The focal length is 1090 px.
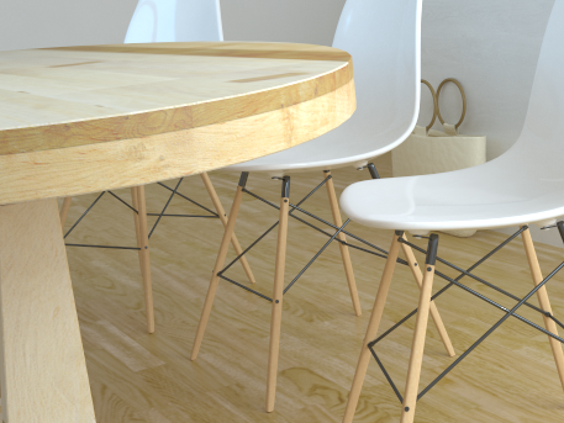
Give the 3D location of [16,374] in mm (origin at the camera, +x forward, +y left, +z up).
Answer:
(1463, 336, -204)

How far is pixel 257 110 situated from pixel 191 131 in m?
0.09

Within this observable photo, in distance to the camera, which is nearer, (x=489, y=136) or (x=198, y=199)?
(x=489, y=136)

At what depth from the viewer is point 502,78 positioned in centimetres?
327

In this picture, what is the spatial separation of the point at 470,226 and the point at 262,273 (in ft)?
5.76

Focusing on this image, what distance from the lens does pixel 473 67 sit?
11.2 feet

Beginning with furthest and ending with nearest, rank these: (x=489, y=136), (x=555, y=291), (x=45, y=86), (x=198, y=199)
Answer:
(x=198, y=199) → (x=489, y=136) → (x=555, y=291) → (x=45, y=86)

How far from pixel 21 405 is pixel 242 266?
1.91 metres

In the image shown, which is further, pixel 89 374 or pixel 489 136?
pixel 489 136

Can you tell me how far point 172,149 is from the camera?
103 centimetres

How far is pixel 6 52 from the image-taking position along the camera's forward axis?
277cm

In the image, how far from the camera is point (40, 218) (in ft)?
4.74

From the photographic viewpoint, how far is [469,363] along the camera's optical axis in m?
2.36

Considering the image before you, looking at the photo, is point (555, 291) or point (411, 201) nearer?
point (411, 201)

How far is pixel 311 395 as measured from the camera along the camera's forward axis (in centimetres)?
229

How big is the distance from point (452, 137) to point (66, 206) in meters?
1.17

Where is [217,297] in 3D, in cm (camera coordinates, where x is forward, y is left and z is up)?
(307, 17, -23)

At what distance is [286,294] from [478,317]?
595mm

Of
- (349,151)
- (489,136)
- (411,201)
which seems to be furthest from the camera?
(489,136)

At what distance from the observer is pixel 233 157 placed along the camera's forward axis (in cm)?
107

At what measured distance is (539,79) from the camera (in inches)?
75.2

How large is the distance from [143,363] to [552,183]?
1177 mm

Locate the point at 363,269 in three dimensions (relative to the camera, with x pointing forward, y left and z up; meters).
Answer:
(3.19, -0.24, -0.17)
